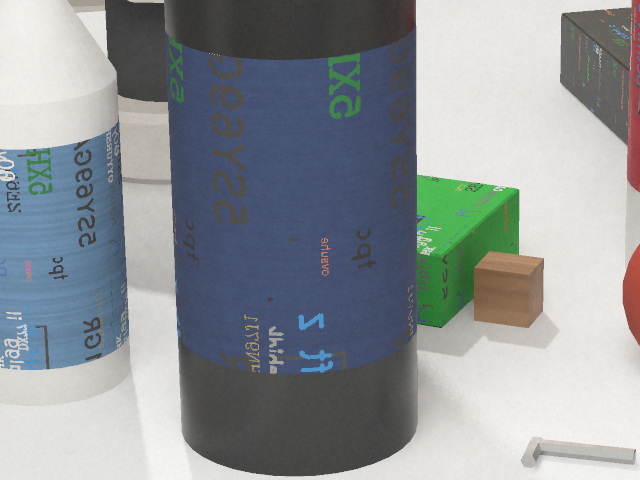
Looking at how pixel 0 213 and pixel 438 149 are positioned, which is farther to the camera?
pixel 438 149

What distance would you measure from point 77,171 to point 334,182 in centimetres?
11.8

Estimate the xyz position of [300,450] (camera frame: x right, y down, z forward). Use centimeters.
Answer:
(-0.7, 7.5, 90.5)

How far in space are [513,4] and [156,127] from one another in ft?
1.169

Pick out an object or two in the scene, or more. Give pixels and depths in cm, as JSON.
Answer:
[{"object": "hex key", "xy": [576, 452], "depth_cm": 91.6}]

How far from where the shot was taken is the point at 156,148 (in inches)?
46.73

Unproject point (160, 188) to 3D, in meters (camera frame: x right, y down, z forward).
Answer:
(-0.075, -0.024, 1.193)

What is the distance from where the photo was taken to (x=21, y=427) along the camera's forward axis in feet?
3.119

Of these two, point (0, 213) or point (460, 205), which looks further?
point (460, 205)

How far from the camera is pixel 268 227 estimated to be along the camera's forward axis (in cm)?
87.5

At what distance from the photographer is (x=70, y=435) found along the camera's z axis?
0.944 m

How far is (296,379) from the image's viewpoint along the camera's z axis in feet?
2.936

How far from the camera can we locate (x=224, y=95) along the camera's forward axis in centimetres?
86.3

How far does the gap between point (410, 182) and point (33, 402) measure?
0.177 m

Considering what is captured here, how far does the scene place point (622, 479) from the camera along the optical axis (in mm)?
902

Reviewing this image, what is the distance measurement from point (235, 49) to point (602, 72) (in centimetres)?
44.1

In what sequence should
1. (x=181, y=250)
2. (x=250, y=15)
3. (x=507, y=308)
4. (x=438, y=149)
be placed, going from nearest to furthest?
1. (x=250, y=15)
2. (x=181, y=250)
3. (x=507, y=308)
4. (x=438, y=149)

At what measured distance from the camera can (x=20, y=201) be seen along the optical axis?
3.078 feet
